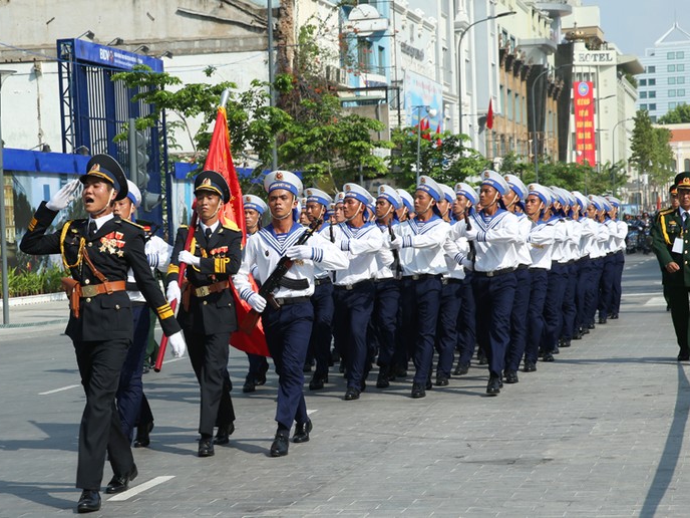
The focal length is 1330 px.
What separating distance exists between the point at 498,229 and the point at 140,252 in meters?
5.80

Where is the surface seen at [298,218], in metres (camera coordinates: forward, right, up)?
(15.10, -0.53, 0.46)

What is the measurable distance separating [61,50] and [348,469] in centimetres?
3321

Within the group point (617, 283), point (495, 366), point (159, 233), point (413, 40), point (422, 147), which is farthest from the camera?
point (413, 40)

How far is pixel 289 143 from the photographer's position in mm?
33007

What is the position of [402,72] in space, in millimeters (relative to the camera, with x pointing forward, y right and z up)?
(55990, 2435, 7856)

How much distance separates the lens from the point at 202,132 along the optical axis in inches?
1160

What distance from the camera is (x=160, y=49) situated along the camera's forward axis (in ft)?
155

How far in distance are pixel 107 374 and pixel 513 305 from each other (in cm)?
652

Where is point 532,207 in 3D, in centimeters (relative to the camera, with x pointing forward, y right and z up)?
(1530, 216, 60)

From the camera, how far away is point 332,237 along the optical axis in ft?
44.3

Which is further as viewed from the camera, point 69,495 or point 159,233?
point 159,233

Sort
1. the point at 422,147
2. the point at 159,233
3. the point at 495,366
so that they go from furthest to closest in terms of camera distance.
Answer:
the point at 422,147 > the point at 159,233 > the point at 495,366

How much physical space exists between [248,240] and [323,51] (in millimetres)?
37647

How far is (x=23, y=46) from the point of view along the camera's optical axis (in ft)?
157

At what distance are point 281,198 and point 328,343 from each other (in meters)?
3.76

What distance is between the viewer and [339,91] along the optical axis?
1927 inches

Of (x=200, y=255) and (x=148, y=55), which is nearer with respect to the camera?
(x=200, y=255)

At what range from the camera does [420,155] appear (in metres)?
43.3

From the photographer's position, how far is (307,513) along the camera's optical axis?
7.40 meters

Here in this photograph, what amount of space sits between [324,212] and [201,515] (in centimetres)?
758

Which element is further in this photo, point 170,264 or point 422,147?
point 422,147

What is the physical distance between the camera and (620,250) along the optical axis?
22.4 m
